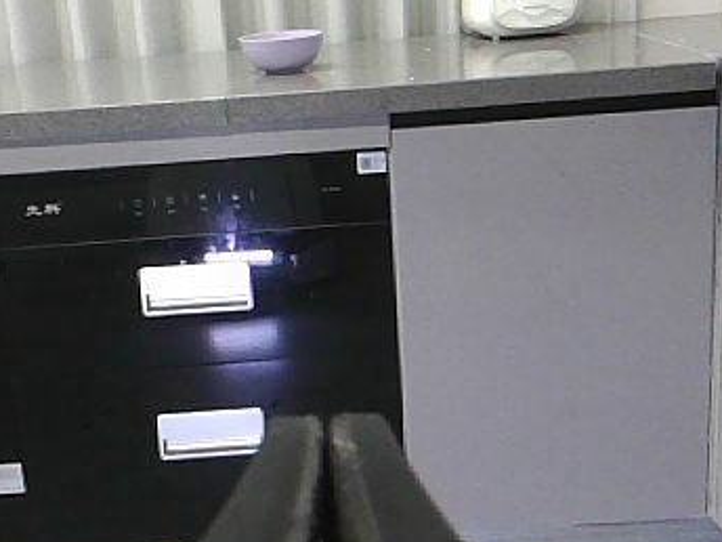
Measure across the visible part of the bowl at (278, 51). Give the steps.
Real span ≈ 11.3 cm
Edges: (244, 51), (317, 51)
Apparent span = 317 - 244 = 73 px
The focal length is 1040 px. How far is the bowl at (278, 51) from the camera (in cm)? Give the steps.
Distance = focal length × real span / apparent span = 1040 × 11.3 / 73 = 161.0 cm
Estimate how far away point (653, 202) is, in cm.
148.3
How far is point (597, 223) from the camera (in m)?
1.492
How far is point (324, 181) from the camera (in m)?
1.478
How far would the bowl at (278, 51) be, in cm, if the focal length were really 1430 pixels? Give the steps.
Distance = focal length × real span / apparent span = 1430 × 11.3 / 73 = 221.4 cm
